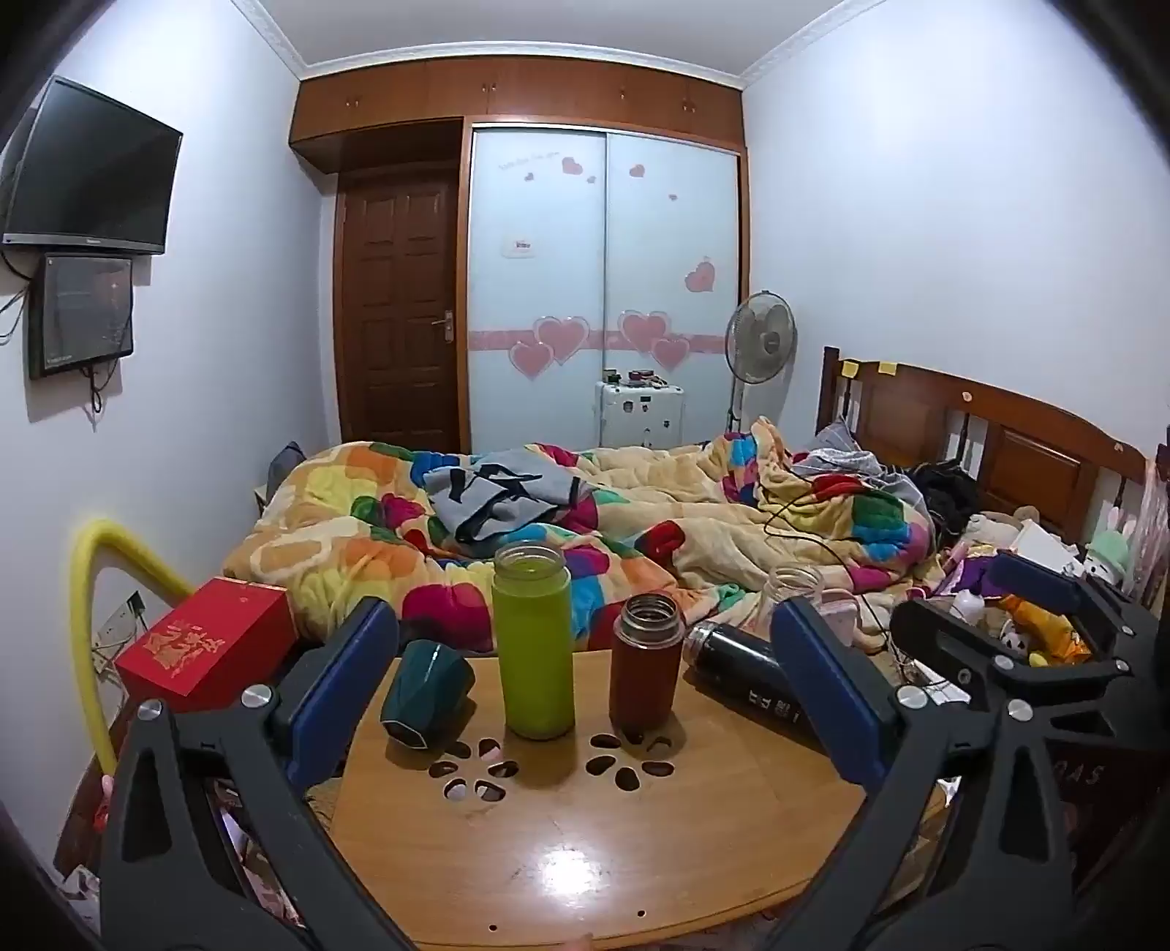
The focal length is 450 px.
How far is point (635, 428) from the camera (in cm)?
196.3
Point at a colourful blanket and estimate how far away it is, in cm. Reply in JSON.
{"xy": [692, 523], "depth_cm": 82.4}
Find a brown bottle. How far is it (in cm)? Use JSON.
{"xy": [648, 632], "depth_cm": 33.8}
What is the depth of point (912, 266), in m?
1.138
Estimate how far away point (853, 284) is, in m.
1.471
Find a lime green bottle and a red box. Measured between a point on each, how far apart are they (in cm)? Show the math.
Lime green bottle: at (530, 586), depth: about 31.8 cm
Red box: at (229, 635), depth: about 41.0 cm
Offset across the image: about 43.2 cm
Depth offset = 41.0 - 31.8 = 9.2 cm
Distance = sqrt(offset across the image^2 + depth offset^2) = sqrt(43.2^2 + 9.2^2) = 44.2 cm
